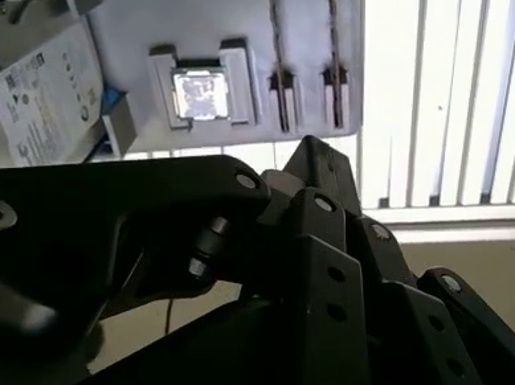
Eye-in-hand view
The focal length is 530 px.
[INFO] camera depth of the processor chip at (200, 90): 35 centimeters.
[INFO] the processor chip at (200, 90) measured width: 4 centimeters.
